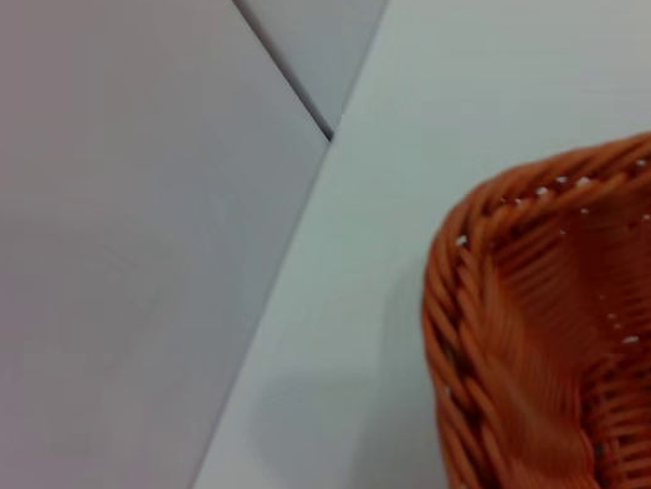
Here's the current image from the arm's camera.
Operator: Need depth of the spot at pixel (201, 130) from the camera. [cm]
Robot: 24.5 centimeters.
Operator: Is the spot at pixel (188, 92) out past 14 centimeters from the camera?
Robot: Yes.
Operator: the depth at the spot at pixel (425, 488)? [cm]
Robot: 26.6 centimeters.
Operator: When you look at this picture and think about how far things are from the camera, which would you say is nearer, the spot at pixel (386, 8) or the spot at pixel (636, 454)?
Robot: The spot at pixel (636, 454).
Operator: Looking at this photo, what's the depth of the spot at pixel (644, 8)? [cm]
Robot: 30.4 centimeters.
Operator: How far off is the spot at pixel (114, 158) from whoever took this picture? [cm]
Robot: 21.2 centimeters.
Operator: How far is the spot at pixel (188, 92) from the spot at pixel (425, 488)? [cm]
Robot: 15.7 centimeters.
